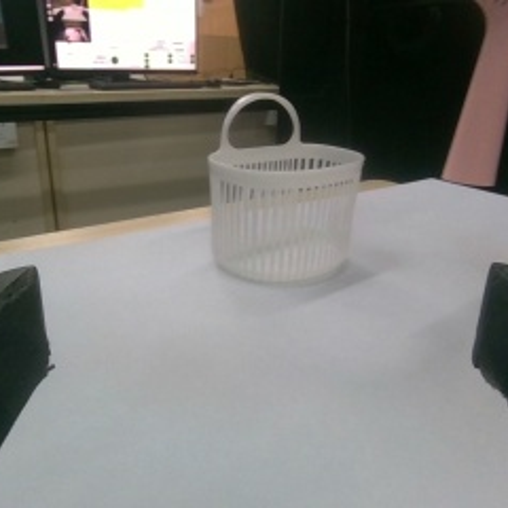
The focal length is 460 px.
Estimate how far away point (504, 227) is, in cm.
50.4
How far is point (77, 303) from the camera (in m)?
0.337
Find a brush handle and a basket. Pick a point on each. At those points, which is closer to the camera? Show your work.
Brush handle: at (492, 96), depth ≈ 27.6 cm
Basket: at (284, 216), depth ≈ 34.3 cm
Depths: 27.6 < 34.3
Answer: brush handle
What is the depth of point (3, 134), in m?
1.324
